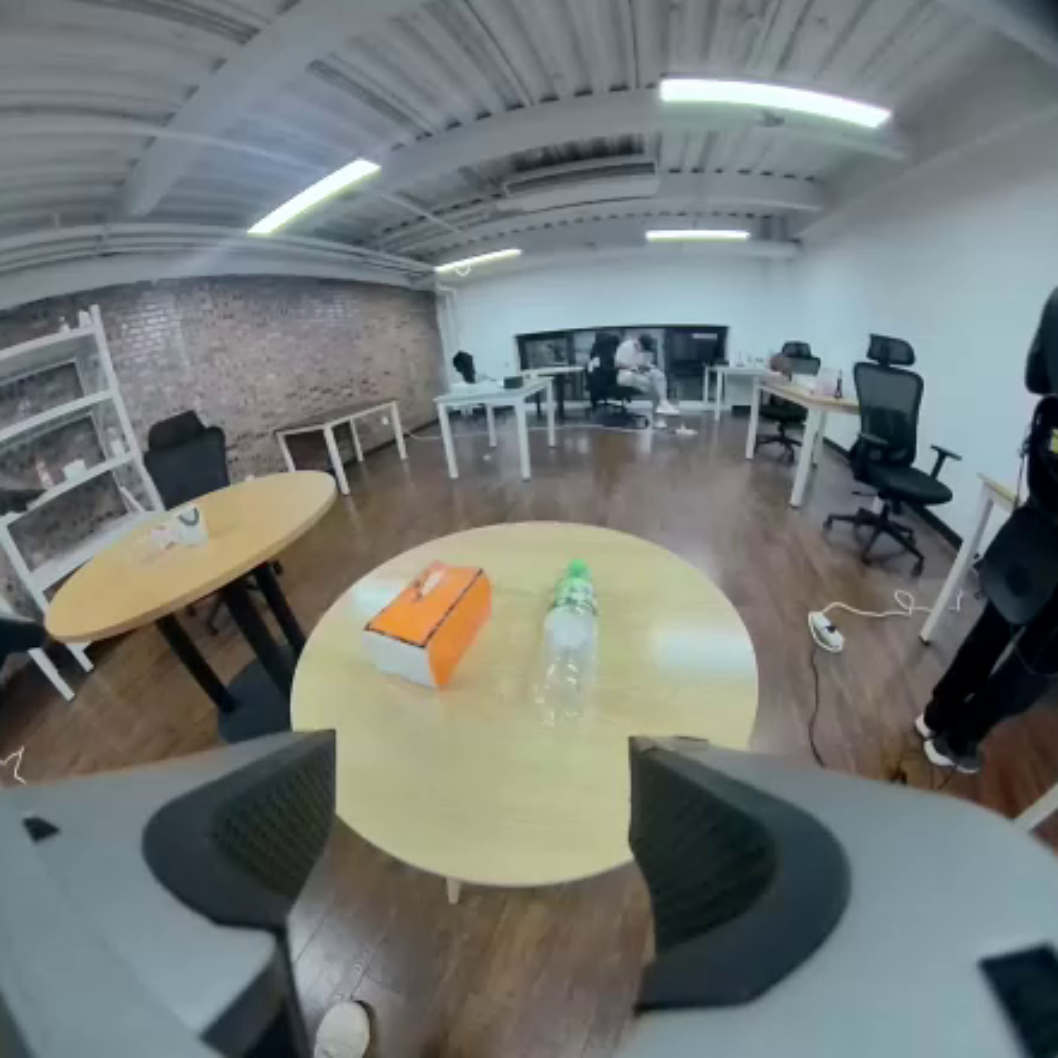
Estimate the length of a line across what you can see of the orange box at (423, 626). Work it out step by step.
Physical size ≈ 14.6 cm
Opposite edges: (395, 672), (461, 566)
Apparent size = √((461 - 395)² + (672 - 566)²) = 125 px
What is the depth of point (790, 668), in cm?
104.7
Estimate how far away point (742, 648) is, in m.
0.353
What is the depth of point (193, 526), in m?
0.793
